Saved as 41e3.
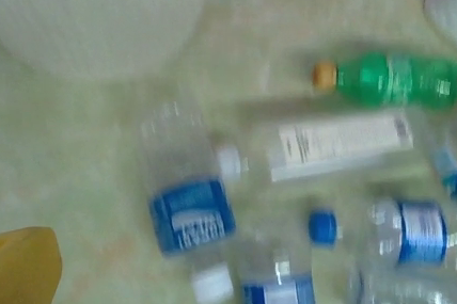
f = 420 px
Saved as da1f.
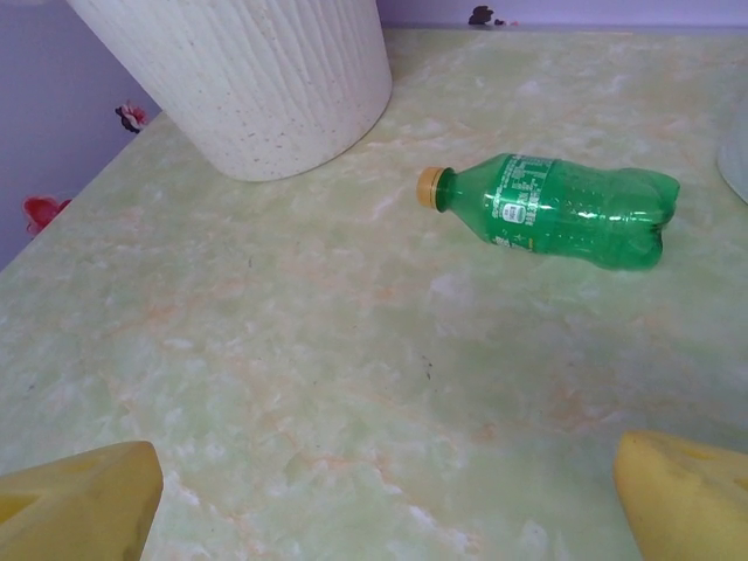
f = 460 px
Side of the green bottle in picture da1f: right.
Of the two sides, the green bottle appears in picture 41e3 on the right.
